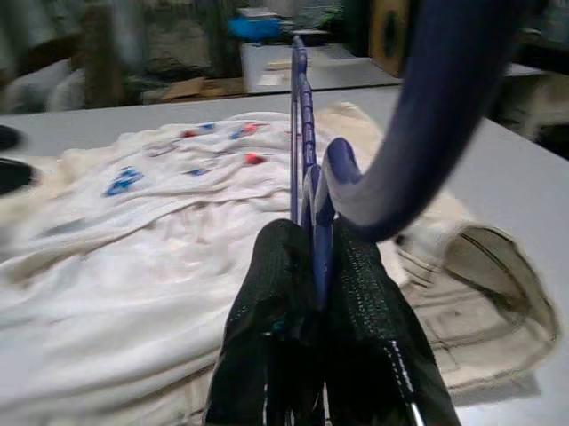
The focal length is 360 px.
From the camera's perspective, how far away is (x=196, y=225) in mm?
295

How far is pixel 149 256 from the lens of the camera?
0.253 m

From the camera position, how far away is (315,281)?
70 millimetres

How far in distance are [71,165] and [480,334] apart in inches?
18.41

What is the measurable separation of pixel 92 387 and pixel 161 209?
0.513 ft

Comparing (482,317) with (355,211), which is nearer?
(355,211)

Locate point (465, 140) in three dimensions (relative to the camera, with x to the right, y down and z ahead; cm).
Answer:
(2.2, -0.8, 4.4)

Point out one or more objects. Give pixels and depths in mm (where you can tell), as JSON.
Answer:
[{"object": "hanger", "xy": [307, 177]}, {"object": "hook", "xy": [427, 116], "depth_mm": 44}]

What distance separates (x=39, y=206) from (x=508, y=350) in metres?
0.444

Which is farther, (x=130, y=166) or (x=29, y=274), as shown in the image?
(x=130, y=166)

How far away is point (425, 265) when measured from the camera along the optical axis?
0.218 m

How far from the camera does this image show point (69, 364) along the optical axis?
0.569ft

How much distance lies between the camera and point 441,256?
21.2 cm

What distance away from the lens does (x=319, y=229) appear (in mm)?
78

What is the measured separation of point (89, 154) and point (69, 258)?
0.878 feet

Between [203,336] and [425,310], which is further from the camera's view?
[425,310]

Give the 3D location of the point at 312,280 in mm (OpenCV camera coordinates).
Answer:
(6, 14, 70)

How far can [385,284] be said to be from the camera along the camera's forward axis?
0.214ft
